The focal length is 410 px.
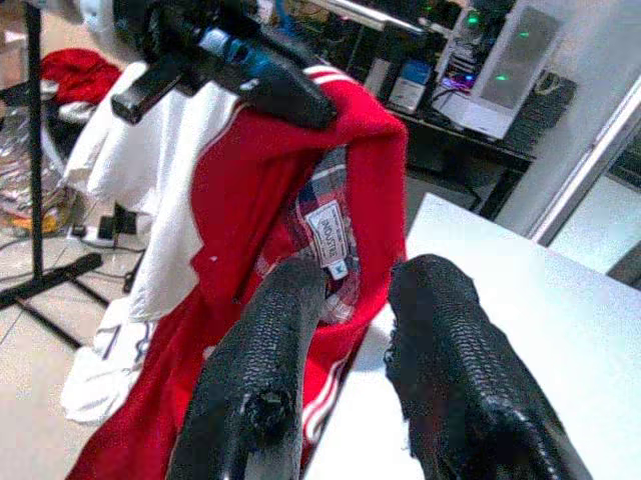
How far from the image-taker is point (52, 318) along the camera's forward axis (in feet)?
3.497

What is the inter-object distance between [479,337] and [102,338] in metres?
1.171

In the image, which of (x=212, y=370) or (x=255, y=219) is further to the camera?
(x=255, y=219)

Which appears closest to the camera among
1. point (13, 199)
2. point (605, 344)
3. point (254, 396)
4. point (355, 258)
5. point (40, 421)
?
point (254, 396)

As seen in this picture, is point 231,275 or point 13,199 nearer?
point 231,275

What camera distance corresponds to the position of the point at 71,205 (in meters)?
1.376

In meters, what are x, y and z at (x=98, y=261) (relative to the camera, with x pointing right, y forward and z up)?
(-0.711, 1.272, -0.088)

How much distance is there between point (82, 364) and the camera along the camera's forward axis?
0.964 m

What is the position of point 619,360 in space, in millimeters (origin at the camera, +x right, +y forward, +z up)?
(293, 389, -125)

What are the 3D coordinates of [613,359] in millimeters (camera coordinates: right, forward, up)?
(285, 386, -123)

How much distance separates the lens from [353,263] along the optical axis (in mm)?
235

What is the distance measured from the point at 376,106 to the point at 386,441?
0.173 metres

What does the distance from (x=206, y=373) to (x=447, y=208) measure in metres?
0.587

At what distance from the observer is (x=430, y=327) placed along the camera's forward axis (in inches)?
2.89

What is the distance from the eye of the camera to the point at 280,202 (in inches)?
9.06

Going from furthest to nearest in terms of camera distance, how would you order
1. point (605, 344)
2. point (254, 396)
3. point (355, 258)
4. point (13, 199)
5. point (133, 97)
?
1. point (13, 199)
2. point (605, 344)
3. point (355, 258)
4. point (133, 97)
5. point (254, 396)

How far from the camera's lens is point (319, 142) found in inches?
7.69

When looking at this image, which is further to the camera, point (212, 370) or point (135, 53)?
point (135, 53)

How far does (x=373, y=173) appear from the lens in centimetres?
21.0

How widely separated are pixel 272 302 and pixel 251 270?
0.182 meters

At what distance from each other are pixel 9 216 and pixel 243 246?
1.404 m

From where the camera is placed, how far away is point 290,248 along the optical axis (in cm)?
24.1

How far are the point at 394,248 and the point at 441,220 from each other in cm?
34.8
